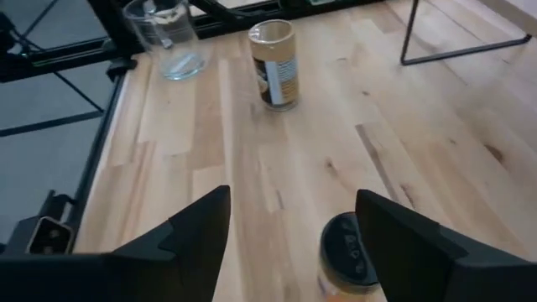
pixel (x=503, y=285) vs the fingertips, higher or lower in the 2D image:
Lower
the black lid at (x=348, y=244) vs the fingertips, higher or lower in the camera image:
Lower
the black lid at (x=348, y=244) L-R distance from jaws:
Right 3.7 cm
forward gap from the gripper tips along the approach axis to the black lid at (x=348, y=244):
3.9 cm
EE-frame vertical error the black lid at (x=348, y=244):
Down 5.4 cm
